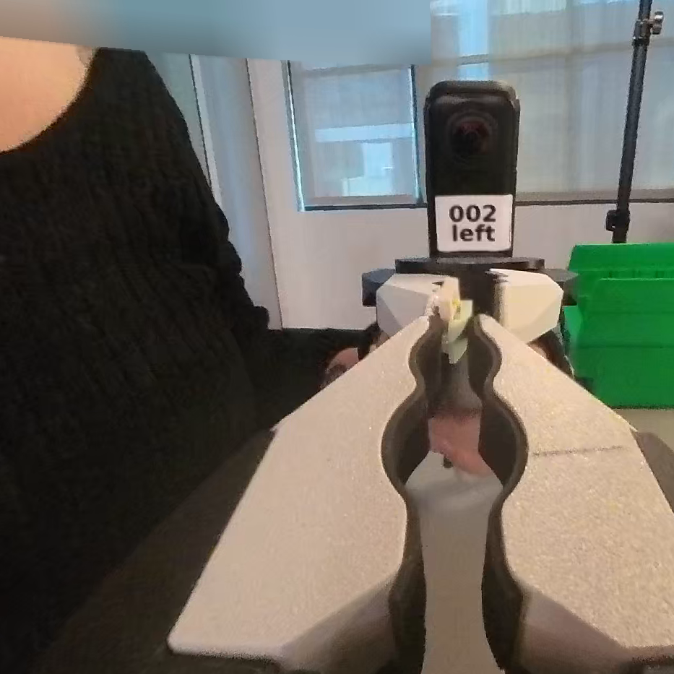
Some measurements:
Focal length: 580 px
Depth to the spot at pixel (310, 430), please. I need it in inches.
Approx. 3.9 inches
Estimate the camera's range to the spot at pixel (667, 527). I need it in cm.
Approx. 6.9 centimeters
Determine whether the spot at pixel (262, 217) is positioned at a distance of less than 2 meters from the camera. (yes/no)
No
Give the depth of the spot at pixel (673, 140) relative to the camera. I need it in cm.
Approx. 252.3 centimeters
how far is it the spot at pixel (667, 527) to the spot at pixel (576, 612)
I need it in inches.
Approx. 0.8 inches
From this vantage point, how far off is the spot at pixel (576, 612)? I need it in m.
Approx. 0.061 meters
